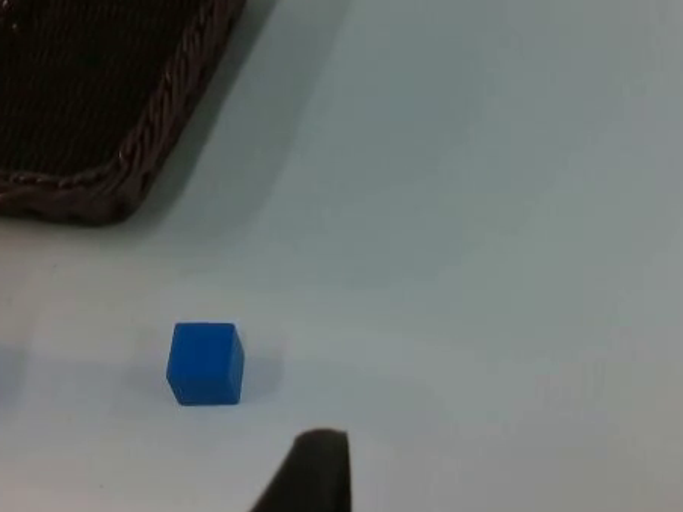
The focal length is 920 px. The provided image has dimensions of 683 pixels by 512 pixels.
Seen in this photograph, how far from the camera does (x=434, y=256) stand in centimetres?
50.4

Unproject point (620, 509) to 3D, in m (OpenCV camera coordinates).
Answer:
(0.124, 0.113, 0.407)

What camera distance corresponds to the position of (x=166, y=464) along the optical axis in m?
0.441

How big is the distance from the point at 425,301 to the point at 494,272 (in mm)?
42

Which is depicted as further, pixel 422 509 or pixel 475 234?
pixel 475 234

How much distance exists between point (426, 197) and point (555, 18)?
0.184 metres

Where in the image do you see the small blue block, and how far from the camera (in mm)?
[204, 363], 435 mm

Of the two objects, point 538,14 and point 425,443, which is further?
point 538,14

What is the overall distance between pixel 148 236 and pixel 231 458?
0.491 ft

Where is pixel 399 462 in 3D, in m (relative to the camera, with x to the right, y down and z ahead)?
(0.027, 0.097, 0.431)

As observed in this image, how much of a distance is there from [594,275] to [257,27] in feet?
0.972

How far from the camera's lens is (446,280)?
1.615 ft

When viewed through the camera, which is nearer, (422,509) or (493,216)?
(422,509)

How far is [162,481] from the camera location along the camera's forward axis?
1.431ft

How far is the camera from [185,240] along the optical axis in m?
0.524

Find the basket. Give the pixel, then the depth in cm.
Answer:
[201,44], 52.3 cm

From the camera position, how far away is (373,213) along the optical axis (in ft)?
1.724

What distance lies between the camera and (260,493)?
0.428m

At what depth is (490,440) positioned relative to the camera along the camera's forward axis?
0.434 metres
